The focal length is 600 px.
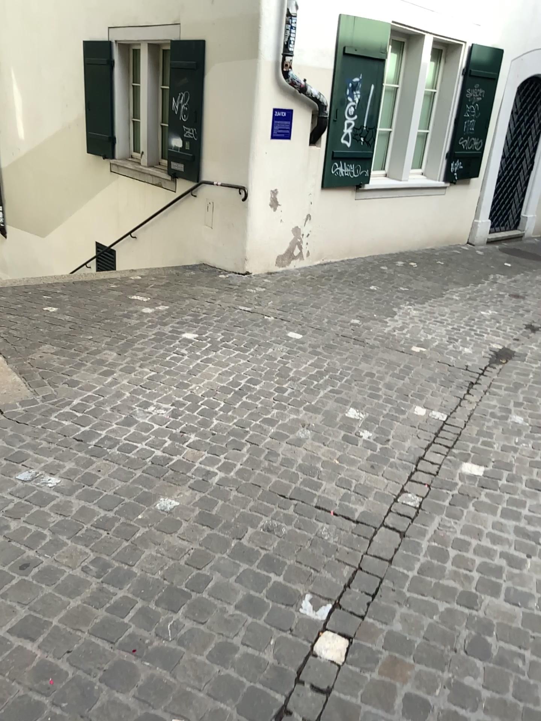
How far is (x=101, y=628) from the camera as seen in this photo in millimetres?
1839

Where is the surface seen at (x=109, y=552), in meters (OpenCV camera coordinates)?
(-0.58, 0.72, 2.17)

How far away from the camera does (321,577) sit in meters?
2.17

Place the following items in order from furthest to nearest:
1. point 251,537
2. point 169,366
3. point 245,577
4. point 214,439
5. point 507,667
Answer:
point 169,366 → point 214,439 → point 251,537 → point 245,577 → point 507,667

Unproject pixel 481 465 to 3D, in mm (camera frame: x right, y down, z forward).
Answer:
(1080, 570, 3037)

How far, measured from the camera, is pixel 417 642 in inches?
75.2

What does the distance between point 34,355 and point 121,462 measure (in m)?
1.46

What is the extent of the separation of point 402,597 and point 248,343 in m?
2.45

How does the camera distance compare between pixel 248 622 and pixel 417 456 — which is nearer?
pixel 248 622

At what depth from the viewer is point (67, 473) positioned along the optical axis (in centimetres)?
263

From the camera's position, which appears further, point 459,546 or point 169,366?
point 169,366

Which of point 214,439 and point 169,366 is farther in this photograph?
point 169,366

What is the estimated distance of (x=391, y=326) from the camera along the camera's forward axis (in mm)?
4961

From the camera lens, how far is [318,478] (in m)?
2.81

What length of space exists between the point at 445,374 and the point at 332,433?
4.39 feet

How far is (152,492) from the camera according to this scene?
8.37ft

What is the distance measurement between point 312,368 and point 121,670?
255cm

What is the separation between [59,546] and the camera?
7.10ft

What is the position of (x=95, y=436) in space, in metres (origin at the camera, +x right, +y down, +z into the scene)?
(-0.86, 0.41, 2.95)

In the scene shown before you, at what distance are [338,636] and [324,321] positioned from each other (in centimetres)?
322

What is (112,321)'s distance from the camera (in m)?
4.55

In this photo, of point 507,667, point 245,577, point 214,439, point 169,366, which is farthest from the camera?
point 169,366

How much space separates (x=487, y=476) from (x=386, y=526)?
2.40ft
